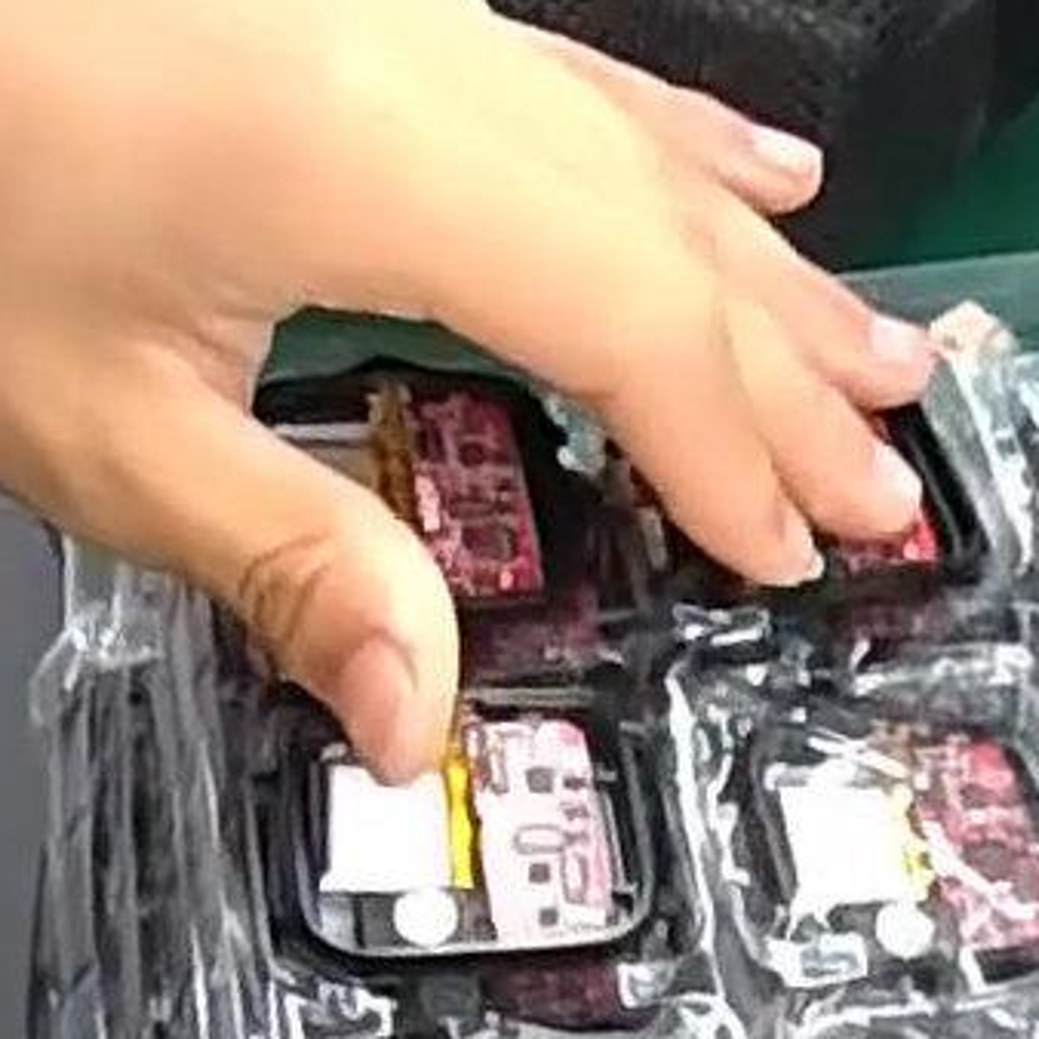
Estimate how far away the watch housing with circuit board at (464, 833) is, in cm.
25.0
